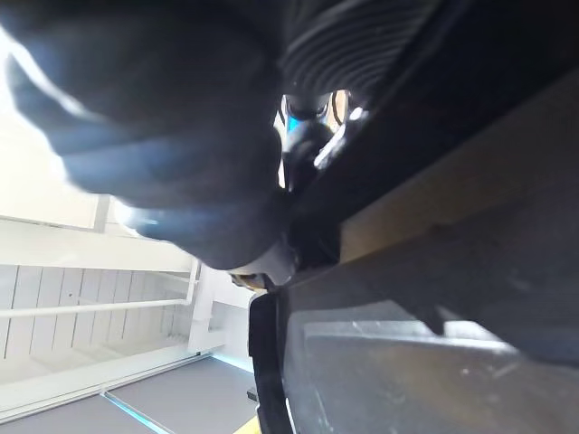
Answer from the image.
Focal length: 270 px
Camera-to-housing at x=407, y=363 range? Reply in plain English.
About 7.8 cm from the camera.

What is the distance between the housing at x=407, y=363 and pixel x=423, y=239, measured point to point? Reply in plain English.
roughly 3.7 cm

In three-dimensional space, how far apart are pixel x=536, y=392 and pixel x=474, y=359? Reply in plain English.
That's roughly 1.2 cm.

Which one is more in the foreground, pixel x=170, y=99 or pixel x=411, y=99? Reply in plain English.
Pixel x=170, y=99, by the look of it.

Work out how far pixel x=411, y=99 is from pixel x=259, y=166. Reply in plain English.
The distance is about 4.0 cm.

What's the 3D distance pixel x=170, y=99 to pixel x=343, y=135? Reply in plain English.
About 4.9 cm apart.

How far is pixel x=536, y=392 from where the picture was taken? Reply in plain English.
Pixel x=536, y=392 sits about 5.2 cm away.

